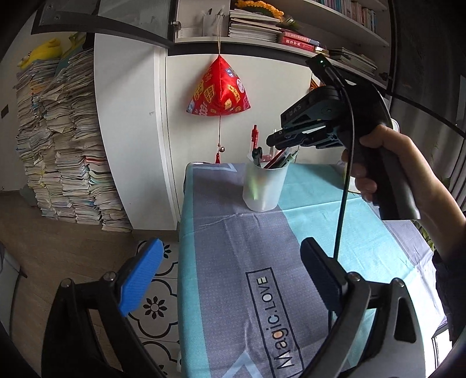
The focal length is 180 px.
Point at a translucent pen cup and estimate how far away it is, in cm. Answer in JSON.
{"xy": [262, 187], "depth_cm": 30.2}
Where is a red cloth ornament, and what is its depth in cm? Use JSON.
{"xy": [220, 92], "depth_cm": 39.7}
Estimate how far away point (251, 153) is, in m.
0.31
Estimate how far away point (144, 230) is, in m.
0.81
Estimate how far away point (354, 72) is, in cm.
51.5
